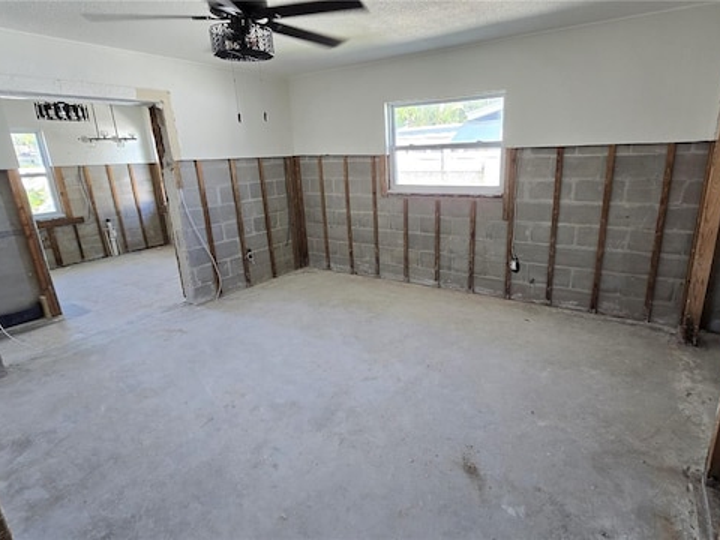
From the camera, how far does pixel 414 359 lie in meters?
3.18

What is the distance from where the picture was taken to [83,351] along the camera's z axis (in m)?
3.67

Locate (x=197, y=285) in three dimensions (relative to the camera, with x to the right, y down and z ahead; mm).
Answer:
(-1823, 179, 4648)

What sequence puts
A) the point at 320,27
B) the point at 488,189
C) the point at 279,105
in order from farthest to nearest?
the point at 279,105 → the point at 488,189 → the point at 320,27

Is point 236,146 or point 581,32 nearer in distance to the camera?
point 581,32

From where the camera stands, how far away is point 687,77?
2.99 metres

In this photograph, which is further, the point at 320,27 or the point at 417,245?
the point at 417,245

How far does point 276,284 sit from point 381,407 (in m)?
3.01

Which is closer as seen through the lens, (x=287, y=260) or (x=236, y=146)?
(x=236, y=146)

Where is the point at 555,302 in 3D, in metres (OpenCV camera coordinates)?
(1.99, 0.33, 4.01)

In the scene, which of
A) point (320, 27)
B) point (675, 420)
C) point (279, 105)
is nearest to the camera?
point (675, 420)

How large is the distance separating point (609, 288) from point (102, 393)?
4307 mm

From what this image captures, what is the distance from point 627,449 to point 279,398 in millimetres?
2112

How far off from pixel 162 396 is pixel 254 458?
1.03 metres

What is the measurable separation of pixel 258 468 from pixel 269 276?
11.4 feet

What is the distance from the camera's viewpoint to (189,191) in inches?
176

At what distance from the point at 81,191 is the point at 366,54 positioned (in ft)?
18.7

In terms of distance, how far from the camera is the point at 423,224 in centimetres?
468

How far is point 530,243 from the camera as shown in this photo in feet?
13.2

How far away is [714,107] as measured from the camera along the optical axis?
2.93 metres

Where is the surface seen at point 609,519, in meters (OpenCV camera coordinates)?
(1.11, 1.11, 1.74)

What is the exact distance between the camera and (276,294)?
192 inches

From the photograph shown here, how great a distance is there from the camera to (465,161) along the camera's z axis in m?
4.27
